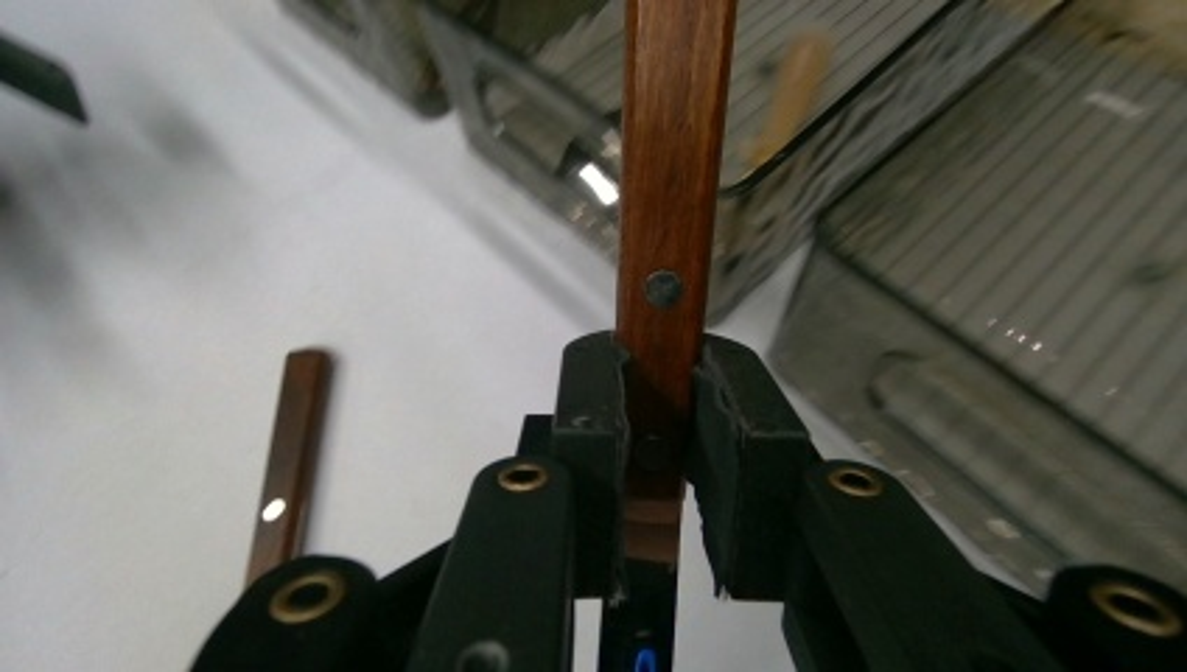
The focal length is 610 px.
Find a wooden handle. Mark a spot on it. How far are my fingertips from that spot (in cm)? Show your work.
Where the fingertips would meet: pixel (641, 371), depth ≈ 11.2 cm
Wooden handle: pixel (286, 497), depth ≈ 20.3 cm
Forward = object depth - fingertip depth = 20.3 - 11.2 = 9.1 cm
Right of the fingertips ≈ -11.1 cm
Down from the fingertips ≈ 4.7 cm
Distance = √(forward² + right² + down²) = √(9.1² + (-11.1)² + 4.7²) = 15.1 cm
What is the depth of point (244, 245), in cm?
27.0
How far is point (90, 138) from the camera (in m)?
0.32
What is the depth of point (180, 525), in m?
0.21
